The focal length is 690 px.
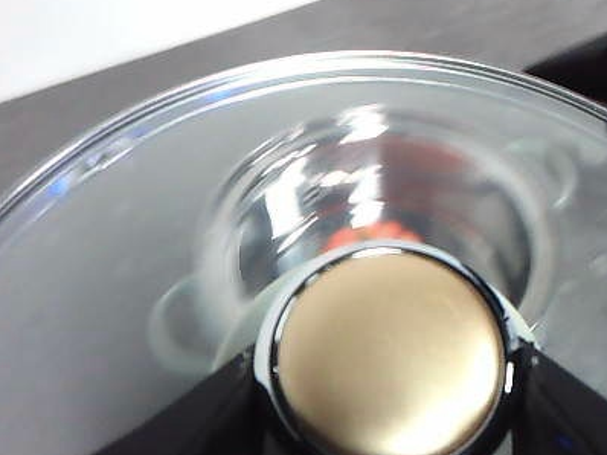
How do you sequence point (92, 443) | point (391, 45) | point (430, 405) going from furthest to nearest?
point (391, 45), point (92, 443), point (430, 405)

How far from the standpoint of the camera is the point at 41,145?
76.4cm

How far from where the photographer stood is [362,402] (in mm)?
102

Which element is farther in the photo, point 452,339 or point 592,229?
point 592,229

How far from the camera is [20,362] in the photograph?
172mm

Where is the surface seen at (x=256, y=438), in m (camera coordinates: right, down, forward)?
(-0.008, 0.035, 0.118)

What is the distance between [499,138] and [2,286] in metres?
0.13

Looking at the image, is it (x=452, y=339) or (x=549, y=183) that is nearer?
(x=452, y=339)

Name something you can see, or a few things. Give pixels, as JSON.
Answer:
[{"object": "glass lid", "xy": [119, 269]}]

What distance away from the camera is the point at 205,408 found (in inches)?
4.10

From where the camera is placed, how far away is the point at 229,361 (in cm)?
12.7

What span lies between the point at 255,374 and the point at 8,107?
776 mm

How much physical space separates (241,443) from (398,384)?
0.087 feet

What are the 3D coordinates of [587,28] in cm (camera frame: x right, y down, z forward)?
(34.3, -24.1, 80.5)

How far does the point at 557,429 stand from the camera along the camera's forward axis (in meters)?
0.10

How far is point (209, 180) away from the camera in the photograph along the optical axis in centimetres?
18.9

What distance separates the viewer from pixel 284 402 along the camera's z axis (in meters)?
0.10

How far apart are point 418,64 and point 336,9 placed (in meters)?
0.71
